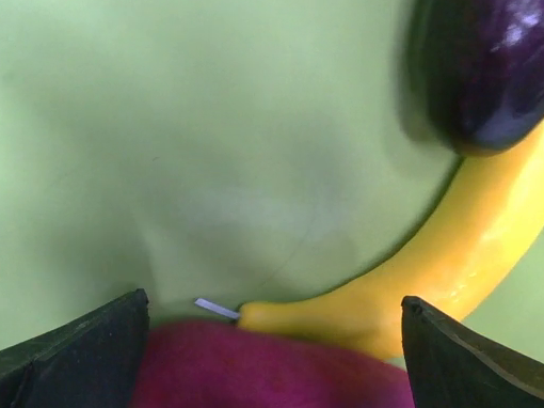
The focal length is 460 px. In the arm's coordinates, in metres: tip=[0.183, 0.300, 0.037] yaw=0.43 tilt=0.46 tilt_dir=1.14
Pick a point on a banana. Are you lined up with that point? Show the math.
Banana: at (477, 235)
Going straight down, the gripper lands at: (249, 260)
Offset right in the image ≈ 0.079 m
Offset up in the image ≈ 0.009 m
Image right, in the arm's axes = (cos(yaw), sin(yaw)) = (cos(0.43), sin(0.43)) = (0.909, 0.417)
Image up, in the arm's axes = (-sin(yaw), cos(yaw)) = (-0.417, 0.909)
Move = offset right × image right + offset up × image up = 0.079 × (0.909, 0.417) + 0.009 × (-0.417, 0.909) = (0.068, 0.041) m
New position = tip + move = (0.183, 0.300) + (0.068, 0.041) = (0.251, 0.341) m
Length of the move = √(0.068² + 0.041²) = 0.079 m
Lined up (within 0.02 m)? 0.079 ≥ 0.02, so no
